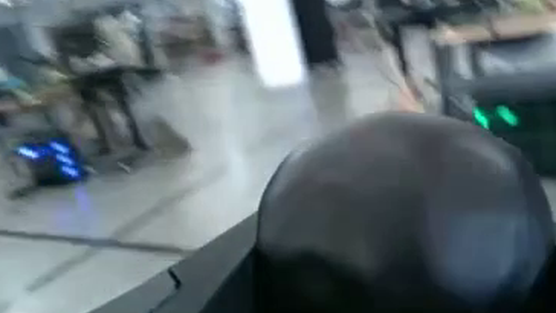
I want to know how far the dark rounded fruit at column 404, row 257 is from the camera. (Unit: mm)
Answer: 75 millimetres
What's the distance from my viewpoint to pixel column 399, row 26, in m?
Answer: 3.365 metres
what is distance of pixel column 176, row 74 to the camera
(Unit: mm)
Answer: 6206 millimetres
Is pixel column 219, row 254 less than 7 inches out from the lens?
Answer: Yep
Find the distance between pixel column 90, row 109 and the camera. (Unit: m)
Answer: 5.102 metres
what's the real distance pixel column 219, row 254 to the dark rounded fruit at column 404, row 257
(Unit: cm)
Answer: 3.0 centimetres
